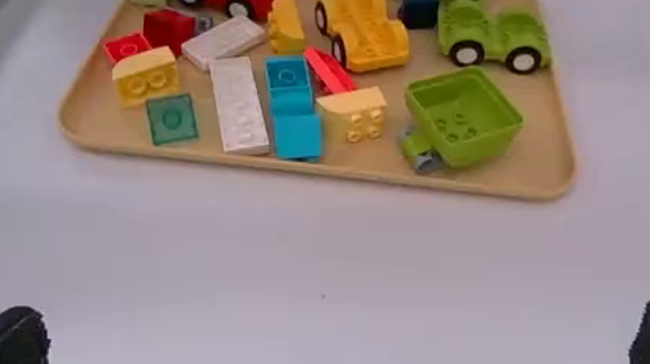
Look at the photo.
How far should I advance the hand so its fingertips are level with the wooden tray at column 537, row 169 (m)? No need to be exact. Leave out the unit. 0.32
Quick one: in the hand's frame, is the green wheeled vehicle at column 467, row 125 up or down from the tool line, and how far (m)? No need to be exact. down 0.13
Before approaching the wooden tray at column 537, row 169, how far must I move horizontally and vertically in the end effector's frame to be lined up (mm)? right 141; down 163
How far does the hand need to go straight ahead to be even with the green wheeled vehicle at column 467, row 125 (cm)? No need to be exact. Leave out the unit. 33
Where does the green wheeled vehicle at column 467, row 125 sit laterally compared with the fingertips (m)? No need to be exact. right 0.09
